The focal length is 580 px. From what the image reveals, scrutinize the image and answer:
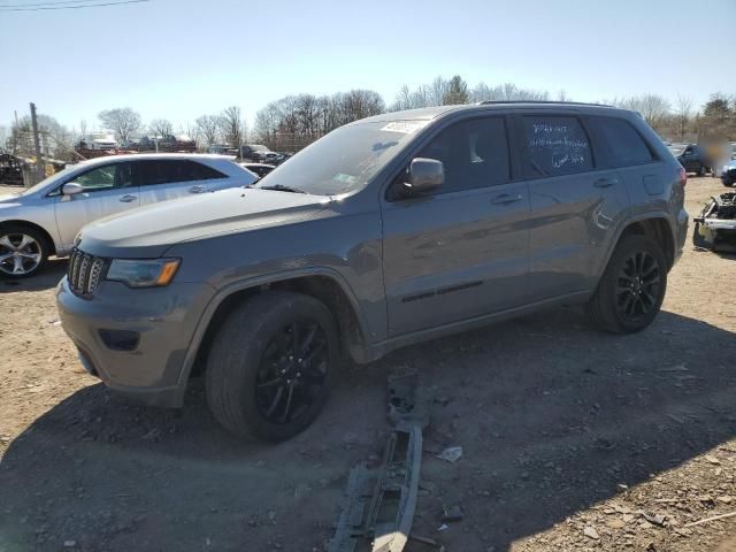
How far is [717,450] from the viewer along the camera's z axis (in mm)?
3232

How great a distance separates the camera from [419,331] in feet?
12.1

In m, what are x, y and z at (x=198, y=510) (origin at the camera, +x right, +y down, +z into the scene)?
(-0.82, 1.13, 2.79)

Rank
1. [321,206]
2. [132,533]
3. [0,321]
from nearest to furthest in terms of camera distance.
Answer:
[132,533]
[321,206]
[0,321]

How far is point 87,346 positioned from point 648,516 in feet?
9.47

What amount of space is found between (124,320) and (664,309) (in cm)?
508

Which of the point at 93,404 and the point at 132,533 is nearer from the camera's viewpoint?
the point at 132,533

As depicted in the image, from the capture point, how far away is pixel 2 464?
10.4 ft

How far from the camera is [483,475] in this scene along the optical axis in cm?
301

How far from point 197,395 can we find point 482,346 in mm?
2251

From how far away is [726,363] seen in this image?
439cm

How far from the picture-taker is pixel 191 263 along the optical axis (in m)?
2.89

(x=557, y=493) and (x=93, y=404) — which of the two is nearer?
(x=557, y=493)

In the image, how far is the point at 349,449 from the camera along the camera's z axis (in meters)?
3.28

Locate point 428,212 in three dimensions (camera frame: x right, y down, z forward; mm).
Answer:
(377, -398, 3611)

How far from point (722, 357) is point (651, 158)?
5.73 ft

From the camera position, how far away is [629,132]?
4.95 m

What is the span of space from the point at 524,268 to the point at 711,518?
6.29 feet

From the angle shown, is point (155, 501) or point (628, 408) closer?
point (155, 501)

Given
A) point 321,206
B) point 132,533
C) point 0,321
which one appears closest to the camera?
point 132,533

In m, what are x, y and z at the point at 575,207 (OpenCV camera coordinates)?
(1.56, -0.52, 4.36)

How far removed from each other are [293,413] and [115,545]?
3.65 feet

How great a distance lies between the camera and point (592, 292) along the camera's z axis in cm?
472
